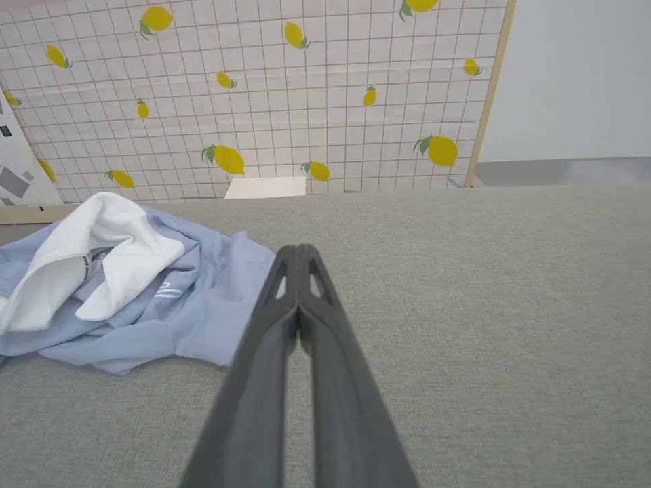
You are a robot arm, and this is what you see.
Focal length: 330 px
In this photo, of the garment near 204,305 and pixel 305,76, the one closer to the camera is the garment near 204,305.
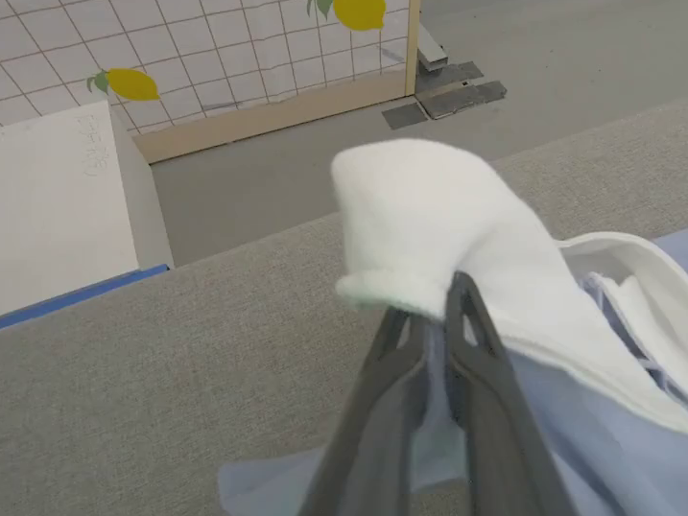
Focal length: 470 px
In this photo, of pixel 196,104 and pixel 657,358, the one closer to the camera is pixel 657,358.
